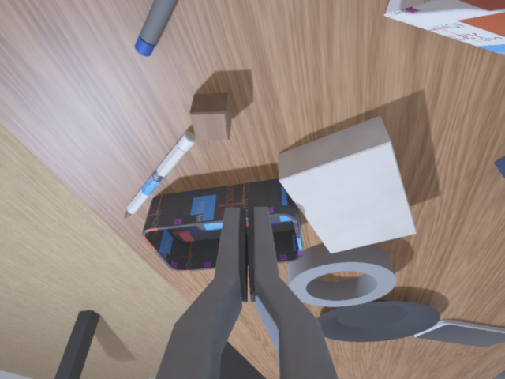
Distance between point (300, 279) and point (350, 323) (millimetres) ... 219
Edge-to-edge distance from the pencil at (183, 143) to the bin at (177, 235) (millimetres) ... 5
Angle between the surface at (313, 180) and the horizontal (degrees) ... 0
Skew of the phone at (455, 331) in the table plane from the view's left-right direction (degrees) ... 19
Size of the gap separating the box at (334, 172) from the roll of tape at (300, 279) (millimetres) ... 24
